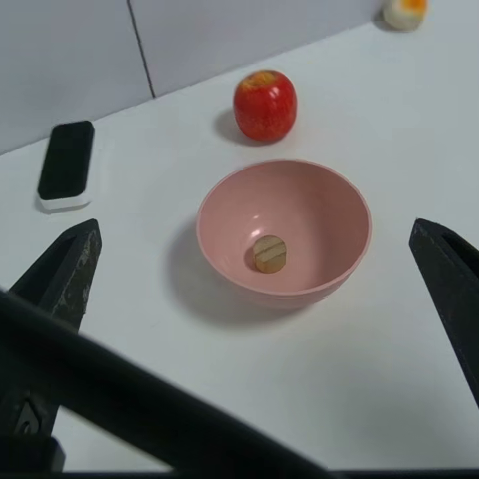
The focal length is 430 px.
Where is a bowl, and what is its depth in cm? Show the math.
Pixel: (288, 198)
Edge pixels: (233, 284), (336, 172)
Span in pixels = sqrt((336 - 233)**2 + (284 - 172)**2) = 152 px
Physical span ~ 14.1 cm
Depth = focal length * physical span / span in pixels = 430 * 14.1 / 152 = 39.9 cm
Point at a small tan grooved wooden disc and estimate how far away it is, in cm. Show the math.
Pixel: (270, 247)
Edge pixels: (269, 235), (269, 273)
Span in pixels = 273 - 235 = 38 px
Physical span ~ 3.8 cm
Depth = focal length * physical span / span in pixels = 430 * 3.8 / 38 = 43.0 cm
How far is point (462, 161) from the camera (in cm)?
47.7
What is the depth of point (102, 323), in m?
0.41
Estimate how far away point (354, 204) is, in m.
0.38
